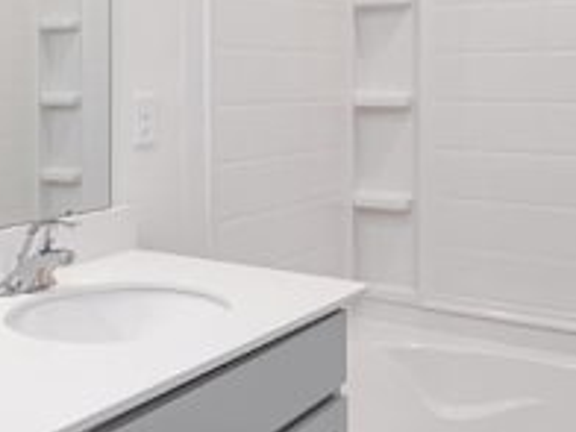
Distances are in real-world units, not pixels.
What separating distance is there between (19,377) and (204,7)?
1.41 metres

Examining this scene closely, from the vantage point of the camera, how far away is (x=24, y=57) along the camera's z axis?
6.32 ft

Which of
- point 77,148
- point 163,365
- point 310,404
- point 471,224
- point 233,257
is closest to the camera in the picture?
point 163,365

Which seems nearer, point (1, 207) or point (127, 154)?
point (1, 207)

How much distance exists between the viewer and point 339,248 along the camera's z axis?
3.10m

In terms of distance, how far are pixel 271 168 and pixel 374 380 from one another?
2.23 ft

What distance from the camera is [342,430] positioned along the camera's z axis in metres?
1.73

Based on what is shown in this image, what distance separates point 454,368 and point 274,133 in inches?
33.9

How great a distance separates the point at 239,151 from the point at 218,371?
124 cm

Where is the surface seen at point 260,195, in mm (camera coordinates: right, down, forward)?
(-86, -55, 2646)

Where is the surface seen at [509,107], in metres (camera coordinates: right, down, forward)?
(0.62, -0.31, 2.92)

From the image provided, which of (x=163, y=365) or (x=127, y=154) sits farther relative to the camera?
(x=127, y=154)

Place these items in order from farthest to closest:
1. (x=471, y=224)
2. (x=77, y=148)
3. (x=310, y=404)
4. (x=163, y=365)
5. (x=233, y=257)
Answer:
(x=471, y=224) > (x=233, y=257) > (x=77, y=148) > (x=310, y=404) > (x=163, y=365)

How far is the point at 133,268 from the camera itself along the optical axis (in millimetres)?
1961

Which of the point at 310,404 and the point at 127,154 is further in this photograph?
the point at 127,154

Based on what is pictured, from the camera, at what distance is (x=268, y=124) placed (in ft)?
8.78

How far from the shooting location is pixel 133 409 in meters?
1.16

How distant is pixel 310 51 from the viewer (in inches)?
113

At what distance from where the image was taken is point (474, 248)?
299 cm

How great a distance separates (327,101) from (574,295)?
899mm

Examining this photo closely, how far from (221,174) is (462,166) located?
87 centimetres

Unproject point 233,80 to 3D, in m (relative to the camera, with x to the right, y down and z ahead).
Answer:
(-0.15, -0.35, 2.50)

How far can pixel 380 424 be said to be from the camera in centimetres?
274
